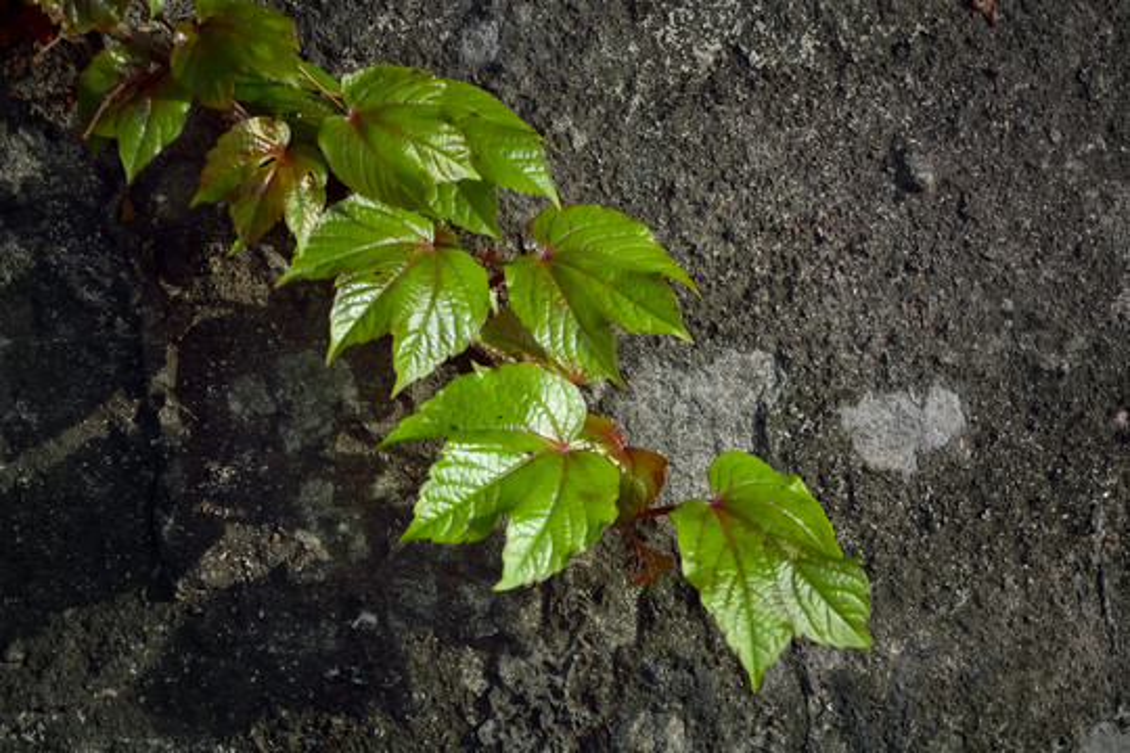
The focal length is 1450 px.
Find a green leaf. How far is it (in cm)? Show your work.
Location: (769, 563)
Opposite edges: (710, 469), (831, 645)
Apparent size = sqrt((831 - 710)^2 + (645 - 469)^2) = 214 px
Physical size: about 7.5 cm
Depth = focal length * physical size / apparent size = 1450 * 7.5 / 214 = 50.8 cm
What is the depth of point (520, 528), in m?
0.489
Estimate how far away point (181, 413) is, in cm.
54.3
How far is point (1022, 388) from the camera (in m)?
0.579
